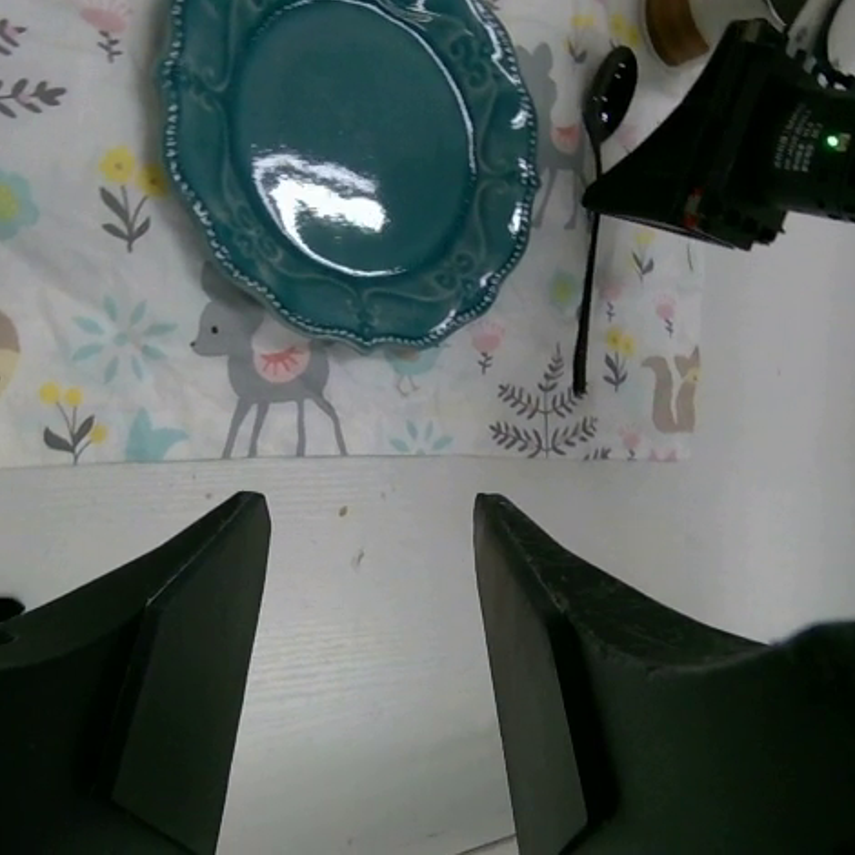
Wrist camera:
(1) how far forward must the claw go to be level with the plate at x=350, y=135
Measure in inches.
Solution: 9.7 inches
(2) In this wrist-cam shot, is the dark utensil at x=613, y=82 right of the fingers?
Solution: yes
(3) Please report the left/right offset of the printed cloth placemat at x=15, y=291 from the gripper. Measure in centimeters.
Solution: 14.2 centimeters to the left
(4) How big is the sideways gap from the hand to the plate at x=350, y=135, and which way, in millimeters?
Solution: 15 millimeters to the left
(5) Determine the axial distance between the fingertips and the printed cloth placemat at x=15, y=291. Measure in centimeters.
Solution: 13.4 centimeters
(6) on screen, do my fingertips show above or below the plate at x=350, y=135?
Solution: below
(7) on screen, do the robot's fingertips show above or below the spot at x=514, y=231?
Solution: below
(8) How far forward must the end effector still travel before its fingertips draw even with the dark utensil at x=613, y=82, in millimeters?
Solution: 348 millimeters
